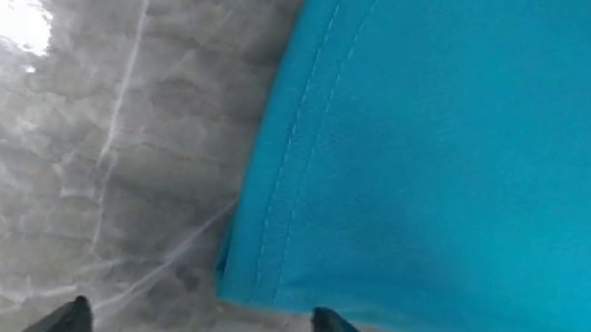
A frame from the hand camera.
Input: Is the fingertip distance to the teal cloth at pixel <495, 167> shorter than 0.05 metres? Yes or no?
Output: no
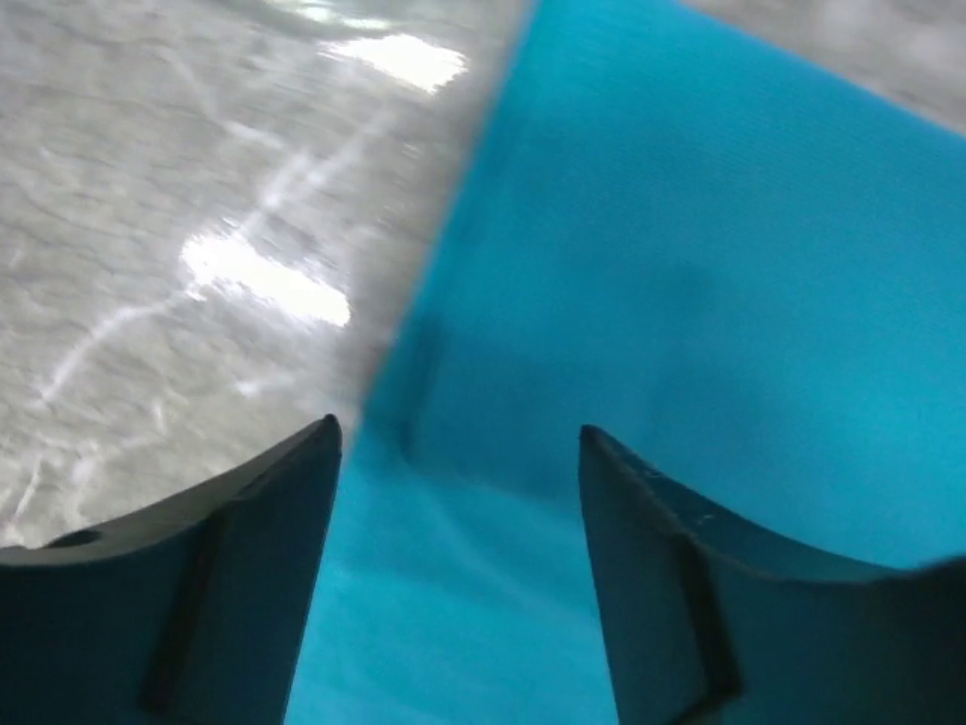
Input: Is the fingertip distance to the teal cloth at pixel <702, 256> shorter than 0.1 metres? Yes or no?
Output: yes
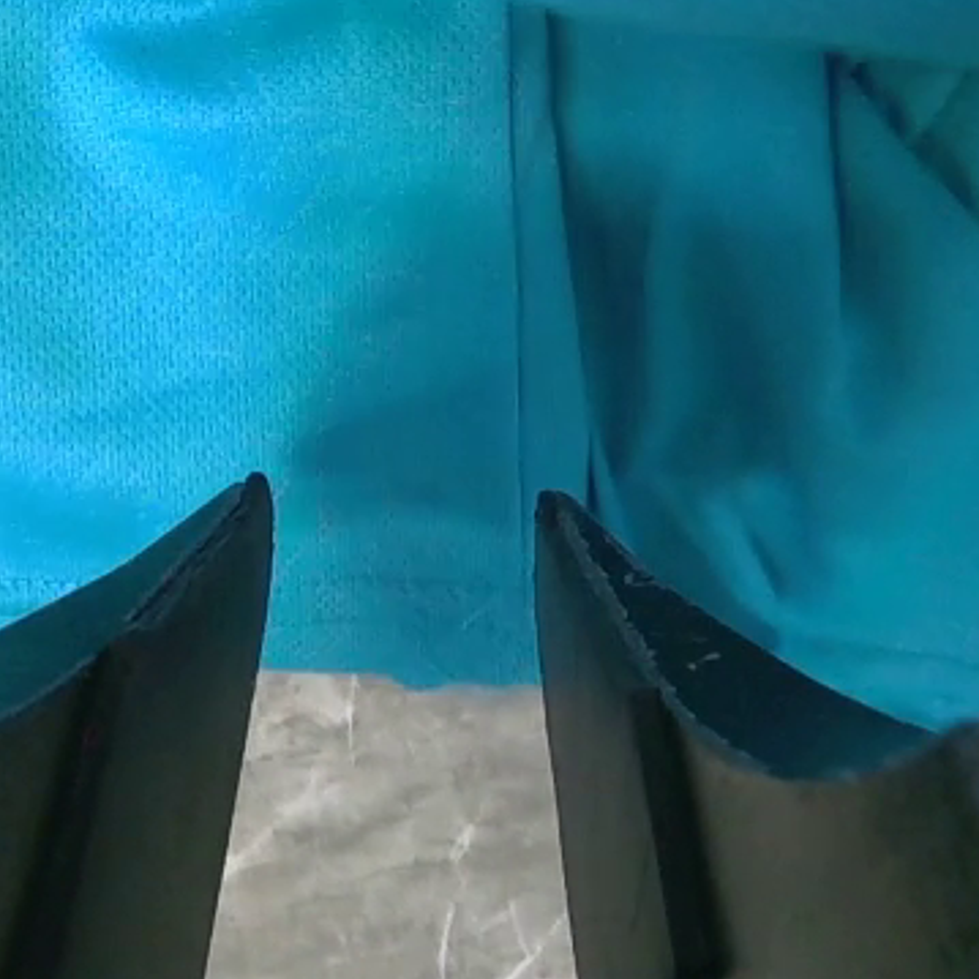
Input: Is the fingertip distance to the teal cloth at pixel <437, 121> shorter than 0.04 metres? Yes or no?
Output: no
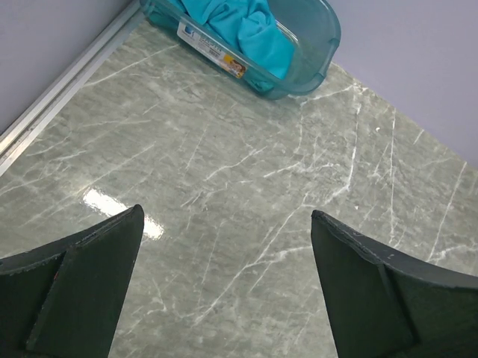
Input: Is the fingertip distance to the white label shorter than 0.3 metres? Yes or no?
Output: no
